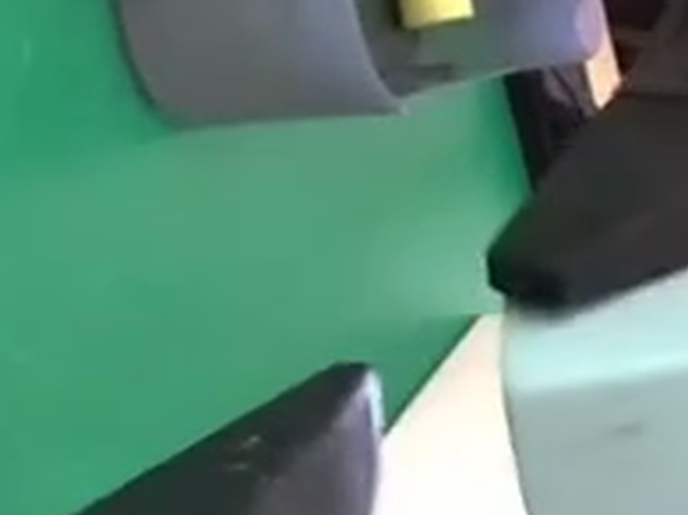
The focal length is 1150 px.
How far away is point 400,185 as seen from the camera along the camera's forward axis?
1.548ft

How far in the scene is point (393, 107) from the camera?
0.314m

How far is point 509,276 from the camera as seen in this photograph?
0.374 ft

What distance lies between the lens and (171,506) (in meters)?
0.078

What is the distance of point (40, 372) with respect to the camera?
309mm

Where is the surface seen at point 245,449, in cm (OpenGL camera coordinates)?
(-0.7, -1.4, -8.7)

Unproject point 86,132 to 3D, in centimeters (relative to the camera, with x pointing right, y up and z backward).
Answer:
(-6.8, 3.4, -33.1)

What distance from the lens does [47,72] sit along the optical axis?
0.321m

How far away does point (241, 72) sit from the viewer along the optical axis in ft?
1.068

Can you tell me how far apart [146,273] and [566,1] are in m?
0.204

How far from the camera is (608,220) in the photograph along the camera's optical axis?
4.43 inches

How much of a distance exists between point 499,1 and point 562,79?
10.9cm

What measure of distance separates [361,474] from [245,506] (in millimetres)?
26

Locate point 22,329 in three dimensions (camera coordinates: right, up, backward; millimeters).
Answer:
(-77, -18, -306)

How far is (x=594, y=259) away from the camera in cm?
11.0

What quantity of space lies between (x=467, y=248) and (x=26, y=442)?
9.96 inches
